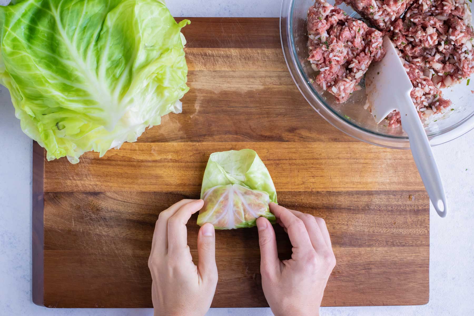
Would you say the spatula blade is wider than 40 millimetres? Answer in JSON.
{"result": true}

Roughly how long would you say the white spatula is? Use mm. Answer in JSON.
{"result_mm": 216}

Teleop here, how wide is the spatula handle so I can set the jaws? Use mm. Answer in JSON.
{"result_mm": 21}

